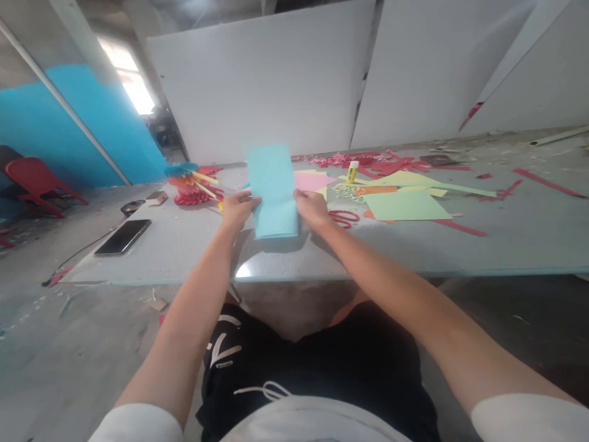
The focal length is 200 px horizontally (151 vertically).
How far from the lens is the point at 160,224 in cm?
50.4

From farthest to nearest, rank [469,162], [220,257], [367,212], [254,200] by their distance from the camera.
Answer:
1. [469,162]
2. [367,212]
3. [254,200]
4. [220,257]

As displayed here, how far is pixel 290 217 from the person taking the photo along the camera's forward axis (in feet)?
1.422

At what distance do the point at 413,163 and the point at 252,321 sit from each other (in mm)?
945

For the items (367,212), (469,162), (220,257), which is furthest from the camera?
(469,162)

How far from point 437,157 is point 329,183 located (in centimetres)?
48.9

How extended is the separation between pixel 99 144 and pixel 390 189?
3976 mm

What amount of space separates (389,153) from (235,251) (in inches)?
36.34

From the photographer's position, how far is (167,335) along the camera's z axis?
225mm

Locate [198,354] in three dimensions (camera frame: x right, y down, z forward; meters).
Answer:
(-0.124, 0.230, 0.232)

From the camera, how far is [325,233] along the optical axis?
380 mm

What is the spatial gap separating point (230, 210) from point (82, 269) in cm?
39.4

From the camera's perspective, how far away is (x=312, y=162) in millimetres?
936

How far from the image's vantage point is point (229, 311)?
22.89 inches

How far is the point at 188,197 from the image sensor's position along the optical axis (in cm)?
60.3

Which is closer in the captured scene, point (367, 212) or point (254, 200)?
point (254, 200)

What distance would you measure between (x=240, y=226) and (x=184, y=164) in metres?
0.427

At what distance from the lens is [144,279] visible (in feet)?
1.102

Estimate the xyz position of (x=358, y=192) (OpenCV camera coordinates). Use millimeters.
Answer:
(183, -116, 645)

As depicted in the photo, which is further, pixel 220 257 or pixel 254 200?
pixel 254 200

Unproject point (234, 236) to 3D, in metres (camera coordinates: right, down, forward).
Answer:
(-0.118, 0.041, 0.366)

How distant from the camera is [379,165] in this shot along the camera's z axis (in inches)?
33.19
